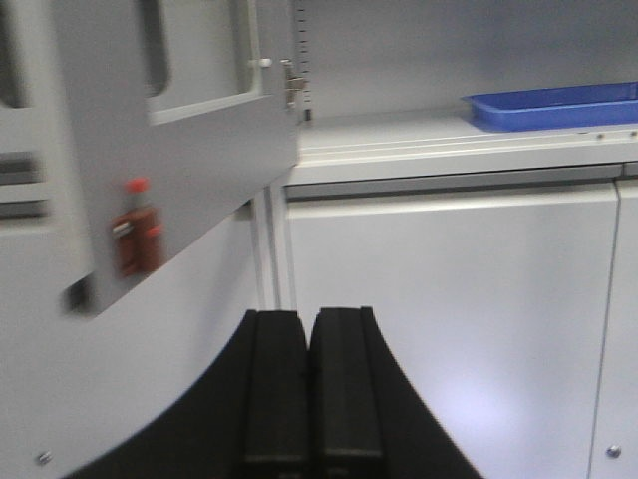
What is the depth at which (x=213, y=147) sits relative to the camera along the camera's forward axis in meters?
0.404

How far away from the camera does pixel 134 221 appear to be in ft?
0.932

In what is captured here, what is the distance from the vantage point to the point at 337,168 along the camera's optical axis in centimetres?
65.9

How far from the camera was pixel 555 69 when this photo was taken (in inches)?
40.24

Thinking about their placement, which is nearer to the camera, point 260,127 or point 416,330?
point 260,127

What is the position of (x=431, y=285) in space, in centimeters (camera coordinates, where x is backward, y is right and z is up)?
(-67.6, 16.9, -9.4)

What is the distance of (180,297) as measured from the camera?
719 mm

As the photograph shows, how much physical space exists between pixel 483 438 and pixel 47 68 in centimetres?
75.4

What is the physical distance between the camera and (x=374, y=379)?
0.089m

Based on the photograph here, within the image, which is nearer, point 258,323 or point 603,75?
point 258,323

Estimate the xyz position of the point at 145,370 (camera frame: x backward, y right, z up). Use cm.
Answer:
(-76.0, -25.1, -23.5)

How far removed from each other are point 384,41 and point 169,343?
729 mm

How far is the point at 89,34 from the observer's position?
0.834 ft

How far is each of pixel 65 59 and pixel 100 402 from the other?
27.33 inches

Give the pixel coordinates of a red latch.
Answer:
(134, 227)

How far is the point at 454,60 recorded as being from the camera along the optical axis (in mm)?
1034

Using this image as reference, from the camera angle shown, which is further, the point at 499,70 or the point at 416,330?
the point at 499,70

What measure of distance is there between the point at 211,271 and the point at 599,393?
581 millimetres
